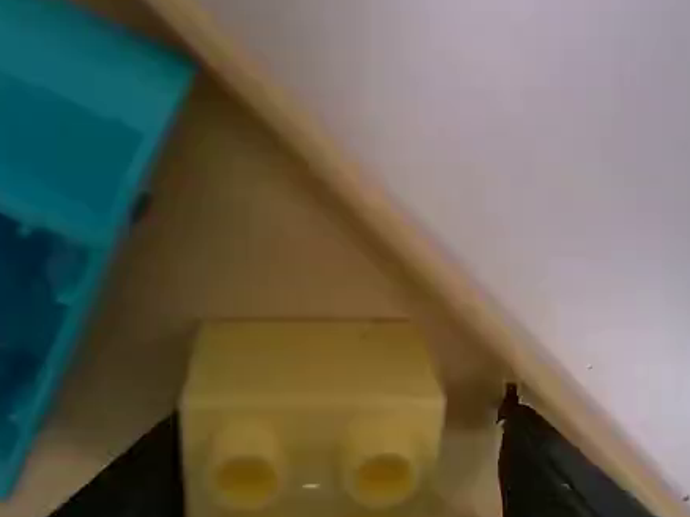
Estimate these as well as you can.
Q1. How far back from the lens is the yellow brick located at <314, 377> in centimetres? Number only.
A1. 7.9

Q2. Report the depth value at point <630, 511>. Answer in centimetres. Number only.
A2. 6.4

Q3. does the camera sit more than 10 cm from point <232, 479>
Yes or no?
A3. no

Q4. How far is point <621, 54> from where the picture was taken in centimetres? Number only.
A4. 8.1

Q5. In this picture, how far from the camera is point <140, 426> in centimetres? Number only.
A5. 10.0

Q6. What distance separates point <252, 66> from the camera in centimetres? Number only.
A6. 7.7

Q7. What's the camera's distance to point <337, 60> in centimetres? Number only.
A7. 7.8

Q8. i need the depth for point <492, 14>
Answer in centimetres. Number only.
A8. 7.7

